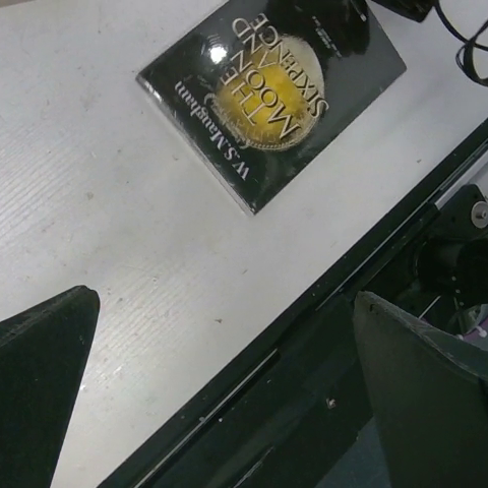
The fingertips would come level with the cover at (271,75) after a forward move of 29.1 cm.
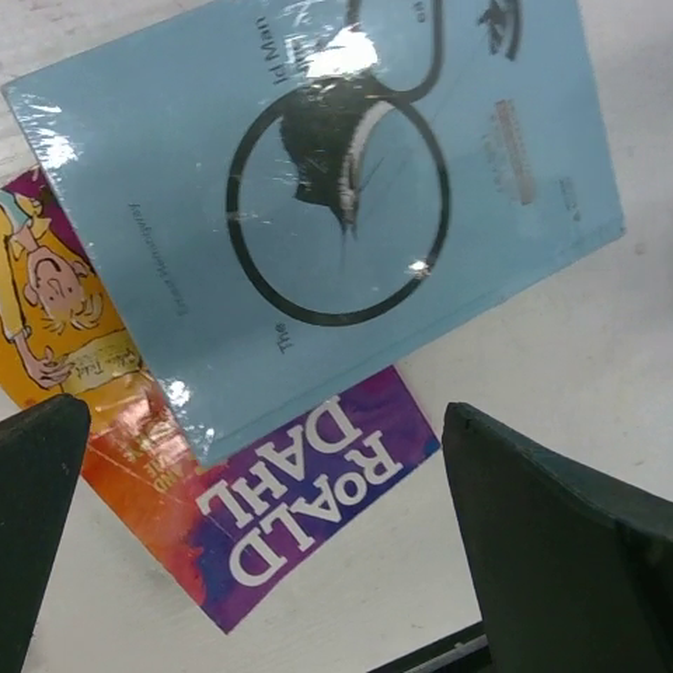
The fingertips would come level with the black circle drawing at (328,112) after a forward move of 12.0 cm.
